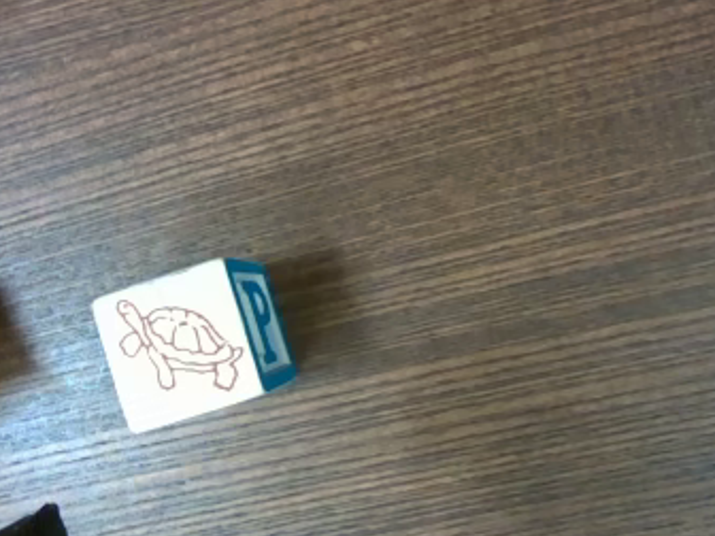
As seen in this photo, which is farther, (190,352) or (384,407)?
(384,407)

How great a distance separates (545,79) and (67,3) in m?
0.123

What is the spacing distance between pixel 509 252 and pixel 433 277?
0.76 inches

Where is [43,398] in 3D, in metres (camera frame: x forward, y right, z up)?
(0.181, -0.080, -0.034)

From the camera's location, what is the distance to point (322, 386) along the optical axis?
6.68 inches

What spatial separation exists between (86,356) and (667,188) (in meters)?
0.149

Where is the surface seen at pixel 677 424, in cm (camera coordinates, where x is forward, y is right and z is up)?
(15.6, 7.5, -3.7)

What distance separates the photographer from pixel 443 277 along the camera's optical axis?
0.166 meters

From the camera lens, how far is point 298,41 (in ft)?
0.572

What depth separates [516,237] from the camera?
0.538ft

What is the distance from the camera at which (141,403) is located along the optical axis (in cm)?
14.5

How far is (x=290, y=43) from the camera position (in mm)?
175

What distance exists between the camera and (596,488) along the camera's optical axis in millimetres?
159

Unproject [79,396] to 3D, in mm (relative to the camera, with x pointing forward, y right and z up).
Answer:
(179, -71, -33)

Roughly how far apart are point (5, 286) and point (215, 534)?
0.084m

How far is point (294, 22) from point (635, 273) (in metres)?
0.103

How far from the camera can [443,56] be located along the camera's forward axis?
0.553 feet

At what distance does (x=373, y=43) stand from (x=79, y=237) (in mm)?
89

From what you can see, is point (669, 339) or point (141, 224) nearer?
point (669, 339)

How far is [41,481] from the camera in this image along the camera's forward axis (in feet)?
0.591

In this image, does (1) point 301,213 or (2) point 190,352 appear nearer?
(2) point 190,352
